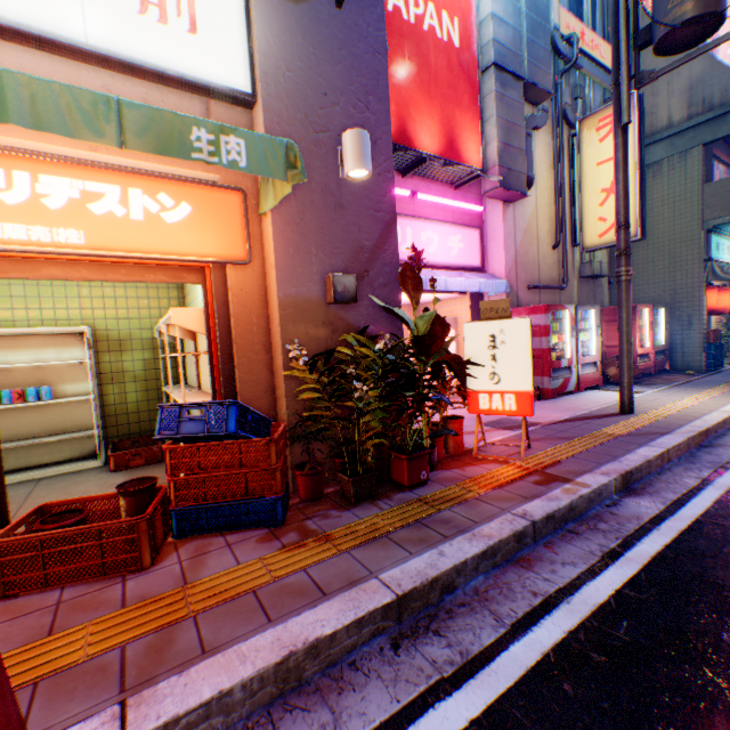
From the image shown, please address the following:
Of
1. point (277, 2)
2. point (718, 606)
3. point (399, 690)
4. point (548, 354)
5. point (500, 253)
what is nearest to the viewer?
point (399, 690)

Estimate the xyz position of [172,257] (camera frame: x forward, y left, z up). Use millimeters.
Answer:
(3381, 1780, 998)

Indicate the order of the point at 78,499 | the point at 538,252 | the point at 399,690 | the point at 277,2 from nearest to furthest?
the point at 399,690
the point at 78,499
the point at 277,2
the point at 538,252

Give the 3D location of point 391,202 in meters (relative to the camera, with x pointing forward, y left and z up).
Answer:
(4.47, -0.33, 1.99)

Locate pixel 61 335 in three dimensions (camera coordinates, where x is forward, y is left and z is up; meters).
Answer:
(5.30, 4.42, 0.42)

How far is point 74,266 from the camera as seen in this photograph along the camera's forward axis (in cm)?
317

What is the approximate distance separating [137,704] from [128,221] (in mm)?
3357

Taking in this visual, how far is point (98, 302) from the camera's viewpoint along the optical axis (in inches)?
221

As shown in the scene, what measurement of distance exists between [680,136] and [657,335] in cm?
590

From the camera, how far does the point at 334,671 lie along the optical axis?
192 centimetres

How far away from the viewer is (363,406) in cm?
354

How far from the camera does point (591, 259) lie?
10555 mm

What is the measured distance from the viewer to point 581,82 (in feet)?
33.6

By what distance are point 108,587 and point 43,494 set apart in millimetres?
2741

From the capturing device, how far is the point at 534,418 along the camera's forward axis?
6.43 m

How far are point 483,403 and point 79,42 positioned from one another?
5.19 m

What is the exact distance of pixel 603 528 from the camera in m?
3.11

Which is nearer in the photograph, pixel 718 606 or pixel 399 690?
pixel 399 690

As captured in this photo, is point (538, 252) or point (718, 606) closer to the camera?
point (718, 606)

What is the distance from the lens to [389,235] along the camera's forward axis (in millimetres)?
4457

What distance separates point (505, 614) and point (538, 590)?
349 mm

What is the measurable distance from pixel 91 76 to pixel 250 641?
4662 mm

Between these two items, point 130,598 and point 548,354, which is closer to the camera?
point 130,598
